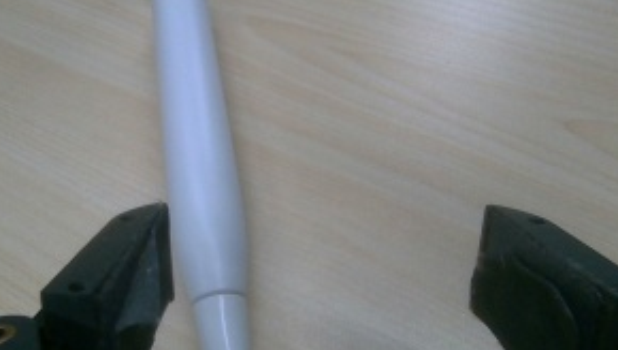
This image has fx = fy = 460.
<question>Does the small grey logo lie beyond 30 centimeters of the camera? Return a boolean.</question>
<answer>This photo doesn't show any small grey logo.</answer>
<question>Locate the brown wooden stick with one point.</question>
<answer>I can't spot any brown wooden stick.</answer>
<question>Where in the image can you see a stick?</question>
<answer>(x=197, y=178)</answer>
